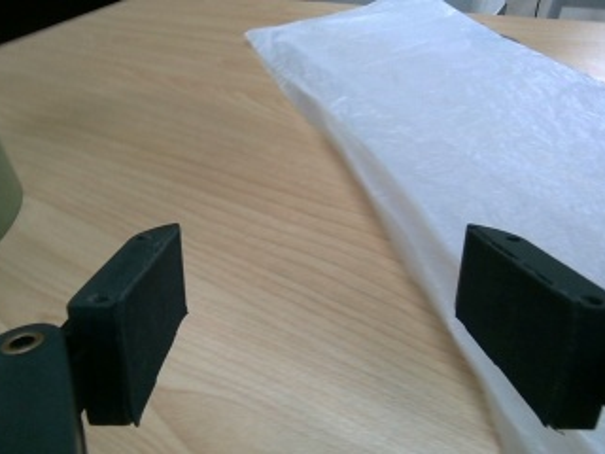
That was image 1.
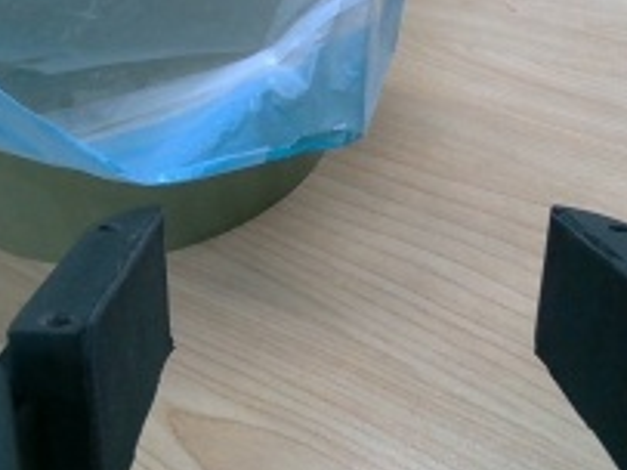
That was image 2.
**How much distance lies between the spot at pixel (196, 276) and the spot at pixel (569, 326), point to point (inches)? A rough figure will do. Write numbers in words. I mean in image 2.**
six inches

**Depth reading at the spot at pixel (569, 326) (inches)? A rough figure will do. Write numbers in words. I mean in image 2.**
four inches

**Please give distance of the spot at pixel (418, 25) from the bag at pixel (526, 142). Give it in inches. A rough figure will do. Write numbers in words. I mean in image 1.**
ten inches

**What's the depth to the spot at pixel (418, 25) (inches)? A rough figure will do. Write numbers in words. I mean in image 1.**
seventeen inches

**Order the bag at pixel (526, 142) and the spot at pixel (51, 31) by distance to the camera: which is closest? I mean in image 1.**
the bag at pixel (526, 142)

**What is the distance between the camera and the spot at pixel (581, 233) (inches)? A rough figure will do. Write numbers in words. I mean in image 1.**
eight inches

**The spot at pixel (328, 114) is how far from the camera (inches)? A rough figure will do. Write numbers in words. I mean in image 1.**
twelve inches

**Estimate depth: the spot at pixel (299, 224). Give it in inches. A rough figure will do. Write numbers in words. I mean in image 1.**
nine inches

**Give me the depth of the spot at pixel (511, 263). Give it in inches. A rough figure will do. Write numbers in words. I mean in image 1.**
three inches

